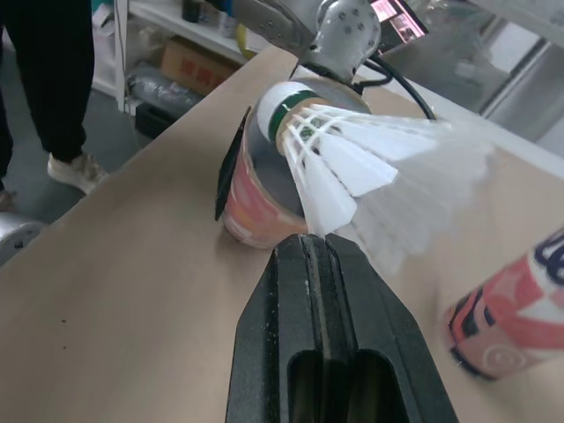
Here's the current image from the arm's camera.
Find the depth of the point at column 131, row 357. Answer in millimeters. It's roughly 190 millimeters from the lens.
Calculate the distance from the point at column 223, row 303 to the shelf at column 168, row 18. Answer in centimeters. Close to 133.2 centimeters.
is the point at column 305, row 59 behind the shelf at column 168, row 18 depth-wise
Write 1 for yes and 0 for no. 0
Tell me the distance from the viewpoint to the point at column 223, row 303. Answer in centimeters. Approximately 23.1 centimeters.
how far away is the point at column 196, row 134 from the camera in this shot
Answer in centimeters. It's 33.8 centimeters away.
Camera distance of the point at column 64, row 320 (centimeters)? The depth is 19.0 centimeters.
